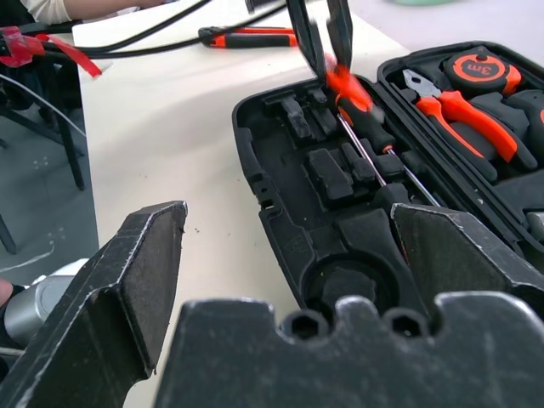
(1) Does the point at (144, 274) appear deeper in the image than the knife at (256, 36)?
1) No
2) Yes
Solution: 1
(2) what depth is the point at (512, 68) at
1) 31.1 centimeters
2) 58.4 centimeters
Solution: 1
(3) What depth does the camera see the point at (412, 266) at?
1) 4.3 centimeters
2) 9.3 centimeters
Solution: 2
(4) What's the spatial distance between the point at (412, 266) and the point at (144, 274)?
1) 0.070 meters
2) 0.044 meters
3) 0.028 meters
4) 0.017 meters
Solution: 1
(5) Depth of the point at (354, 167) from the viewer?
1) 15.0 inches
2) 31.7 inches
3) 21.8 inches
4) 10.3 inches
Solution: 4
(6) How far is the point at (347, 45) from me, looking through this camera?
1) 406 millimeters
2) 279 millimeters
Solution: 2
